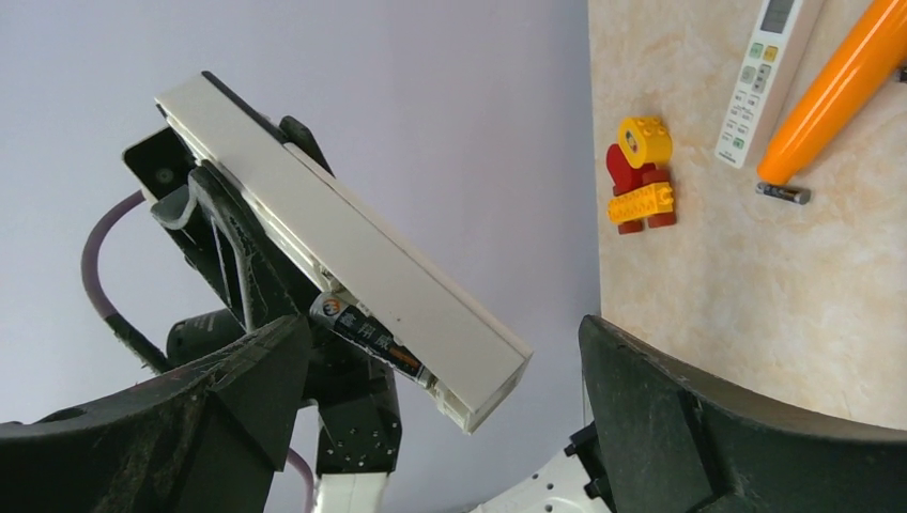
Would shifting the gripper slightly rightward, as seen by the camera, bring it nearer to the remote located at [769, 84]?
yes
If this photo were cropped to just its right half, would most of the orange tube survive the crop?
yes
